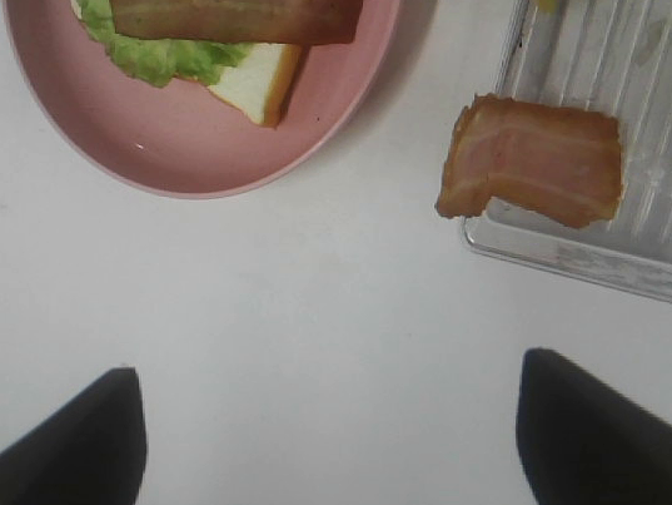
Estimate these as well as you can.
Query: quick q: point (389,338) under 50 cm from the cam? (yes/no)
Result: yes
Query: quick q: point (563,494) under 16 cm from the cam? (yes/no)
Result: yes
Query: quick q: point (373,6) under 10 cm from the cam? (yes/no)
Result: no
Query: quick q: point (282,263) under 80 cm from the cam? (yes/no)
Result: yes
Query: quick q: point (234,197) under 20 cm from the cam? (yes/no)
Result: no
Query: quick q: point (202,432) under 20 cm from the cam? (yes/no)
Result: no
